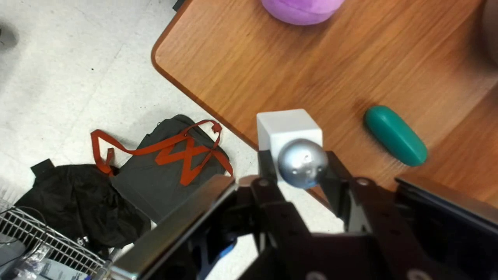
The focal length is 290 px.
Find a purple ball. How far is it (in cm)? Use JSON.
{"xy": [298, 12], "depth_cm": 19.5}
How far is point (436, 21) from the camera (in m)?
0.239
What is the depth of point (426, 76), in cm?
25.1
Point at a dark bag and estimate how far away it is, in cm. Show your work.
Pixel: (156, 181)
Endpoints: (111, 179), (227, 157)
Size in the image = √((227 − 111)² + (179 − 157)²) = 118 px
Physical size ≈ 39.8 cm
Depth = focal length × physical size ÷ size in the image = 290 × 39.8 ÷ 118 = 97.8 cm
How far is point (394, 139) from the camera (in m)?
0.244
